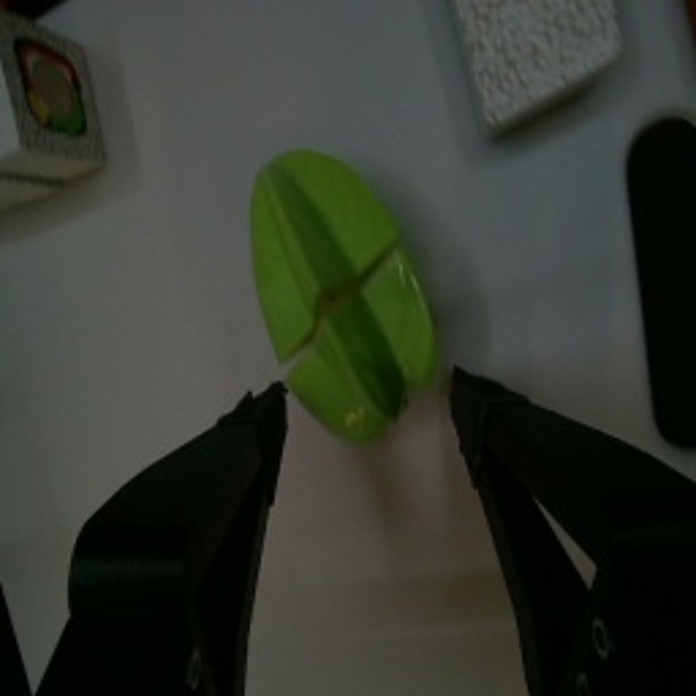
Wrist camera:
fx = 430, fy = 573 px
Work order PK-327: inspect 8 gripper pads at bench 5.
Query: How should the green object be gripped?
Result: Close the jaws gently on its two long sides, since it has a split across the middle and might come apart.
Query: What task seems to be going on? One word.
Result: Grasping
Query: Give the depth of the spot near (341, 294) relative to the camera. I need it in centimeters. Leave out the unit.
Result: 12.6
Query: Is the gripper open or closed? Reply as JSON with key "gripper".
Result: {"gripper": "open"}
Query: How far from the camera would you say point (460, 99) is? I need it in centimeters. Leave out the unit.
Result: 14.0
Query: Taking 23 centimetres as the threshold, is point (441, 667) beyond it from the camera?
Result: Nope.
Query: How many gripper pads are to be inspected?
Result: 8 gripper pads
Query: Find the depth of point (104, 553). I need it in centimeters. Leave out the unit.
Result: 7.1
